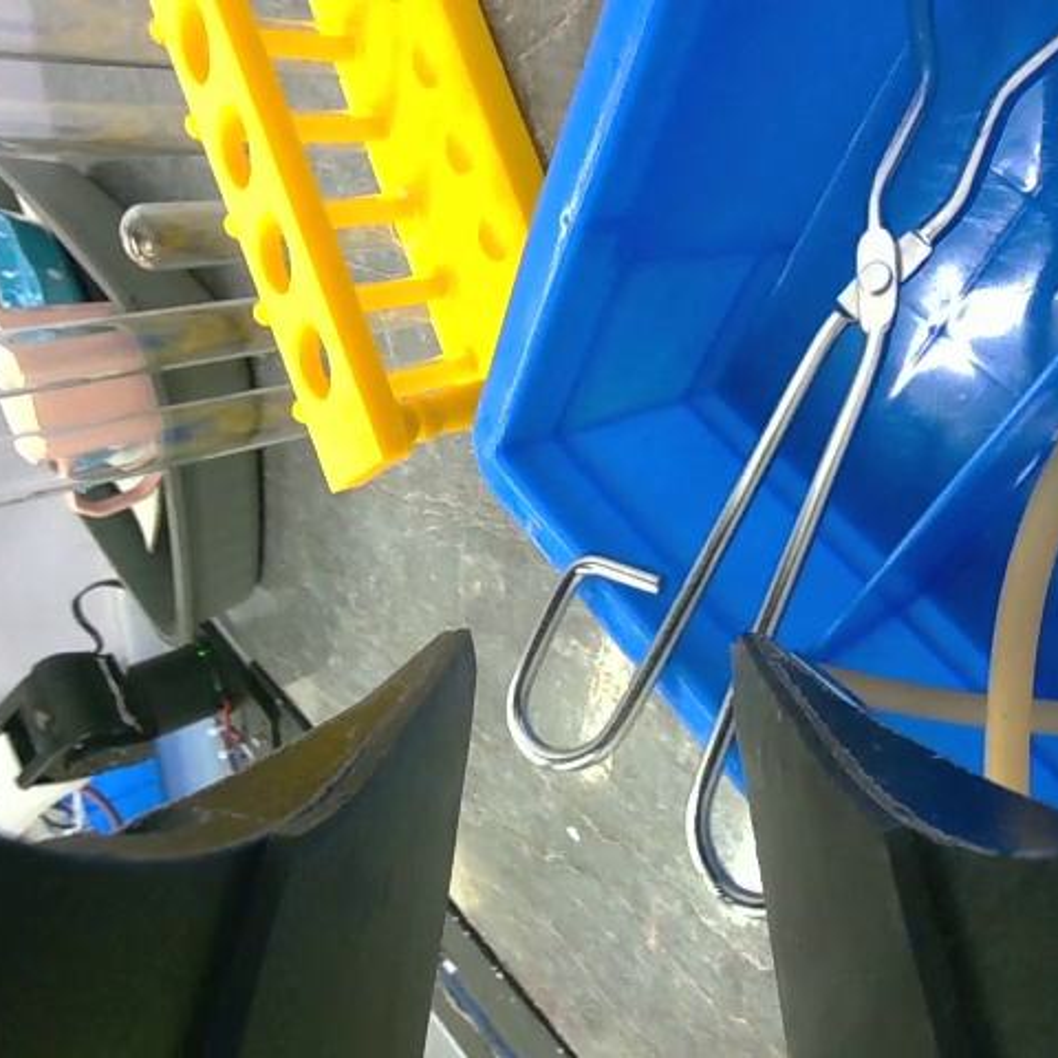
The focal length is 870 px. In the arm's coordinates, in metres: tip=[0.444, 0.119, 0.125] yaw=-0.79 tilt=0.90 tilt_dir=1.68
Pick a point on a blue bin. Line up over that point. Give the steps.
Blue bin: at (699, 214)
Spot straight below the gripper: (900, 507)
Error right in the picture: about -0.030 m
Error up in the picture: about 0.071 m
Picture right, in the arm's axes = (cos(yaw), sin(yaw)) = (cos(-0.79), sin(-0.79)) = (0.704, -0.710)
Picture up, in the arm's axes = (-sin(yaw), cos(yaw)) = (0.710, 0.704)
Move = error right * picture right + error up * picture up = -0.030 * (0.704, -0.710) + 0.071 * (0.710, 0.704) = (0.029, 0.071) m
Goal = tip + move = (0.444, 0.119) + (0.029, 0.071) = (0.473, 0.190) m
Distance to move = sqrt(0.029^2 + 0.071^2) = 0.077 m
Already lined up (within 0.02 m)? 0.077 >= 0.02, so no
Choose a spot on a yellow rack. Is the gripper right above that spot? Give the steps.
Yellow rack: at (430, 111)
Spot straight below the gripper: (900, 507)
Error right in the picture: about -0.177 m
Error up in the picture: about 0.105 m
Picture right, in the arm's axes = (cos(yaw), sin(yaw)) = (cos(-0.79), sin(-0.79)) = (0.704, -0.710)
Picture up, in the arm's axes = (-sin(yaw), cos(yaw)) = (0.710, 0.704)
Move = error right * picture right + error up * picture up = -0.177 * (0.704, -0.710) + 0.105 * (0.710, 0.704) = (-0.050, 0.200) m
Goal = tip + move = (0.444, 0.119) + (-0.050, 0.200) = (0.394, 0.319) m
Distance to move = sqrt((-0.050)^2 + 0.200^2) = 0.206 m
Lined up (within 0.02 m)? 0.206 >= 0.02, so no
